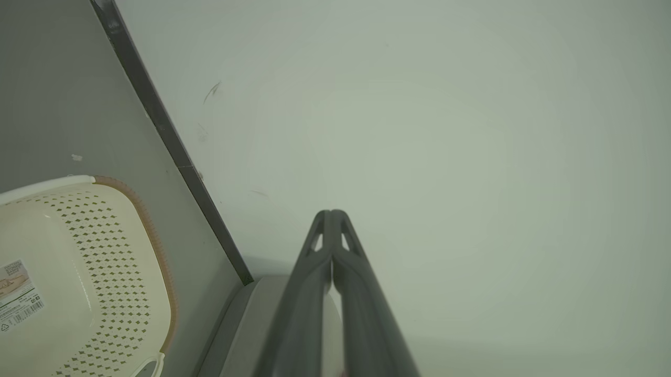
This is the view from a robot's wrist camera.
Question: Depth estimate for the wall at (x=472, y=131), please. Tell me briefly.
Answer: 476mm from the camera.

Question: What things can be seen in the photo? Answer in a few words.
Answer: Basket with a label, gripper, pale surfaces, dark strip, rounded grey object

Question: Estimate the distance between the camera and the spot at pixel (x=172, y=264). Tell me briefly.
Answer: Somewhere near 575mm.

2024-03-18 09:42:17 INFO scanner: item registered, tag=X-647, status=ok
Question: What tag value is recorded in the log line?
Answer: The tag recorded is X-647.

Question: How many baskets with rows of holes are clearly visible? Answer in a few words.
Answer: One basket

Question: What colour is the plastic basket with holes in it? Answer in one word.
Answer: Cream

Question: How far does the wall at (x=472, y=131) sit from the spot at pixel (x=172, y=264)? Tell me briefly.
Answer: About 690mm.

Question: Find which of the spot at pixel (x=584, y=195) and the spot at pixel (x=109, y=285) lies farther from the camera. Answer in a sentence.
Answer: It's the spot at pixel (x=584, y=195).

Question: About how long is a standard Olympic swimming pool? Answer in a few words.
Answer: 50 metres

